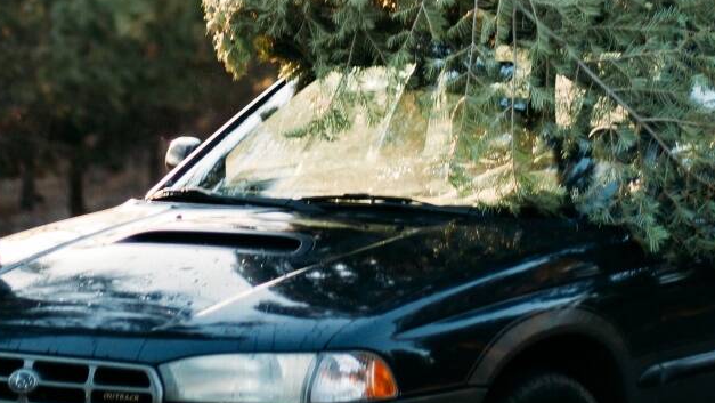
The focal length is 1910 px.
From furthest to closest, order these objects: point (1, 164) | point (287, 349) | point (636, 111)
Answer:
point (1, 164) > point (636, 111) > point (287, 349)

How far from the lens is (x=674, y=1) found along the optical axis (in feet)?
17.7

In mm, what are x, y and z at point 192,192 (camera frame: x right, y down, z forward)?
(-505, -28, 5825)

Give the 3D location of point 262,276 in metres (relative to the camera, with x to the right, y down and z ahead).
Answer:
(-0.23, 0.18, 4.66)

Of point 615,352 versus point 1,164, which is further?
point 1,164

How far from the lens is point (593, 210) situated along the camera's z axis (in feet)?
17.0

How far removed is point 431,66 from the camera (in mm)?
5463

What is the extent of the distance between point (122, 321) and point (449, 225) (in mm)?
1028

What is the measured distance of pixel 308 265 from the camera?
4736mm

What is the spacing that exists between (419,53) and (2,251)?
1.33 meters

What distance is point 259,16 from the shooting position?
5.76 m

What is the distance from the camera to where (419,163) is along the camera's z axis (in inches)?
216

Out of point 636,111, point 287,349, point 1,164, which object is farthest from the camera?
point 1,164

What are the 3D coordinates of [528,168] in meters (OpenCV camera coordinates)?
(0.47, -0.09, 5.25)

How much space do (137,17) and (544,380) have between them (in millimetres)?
17096

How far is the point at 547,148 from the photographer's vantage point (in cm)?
532

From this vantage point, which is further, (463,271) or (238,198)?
(238,198)

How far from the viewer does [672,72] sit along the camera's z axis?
524 cm

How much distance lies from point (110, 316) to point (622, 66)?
5.20ft

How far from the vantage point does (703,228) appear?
520 centimetres

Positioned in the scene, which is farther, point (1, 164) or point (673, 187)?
point (1, 164)

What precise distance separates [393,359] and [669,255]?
1.17 meters

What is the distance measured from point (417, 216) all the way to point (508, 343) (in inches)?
29.1
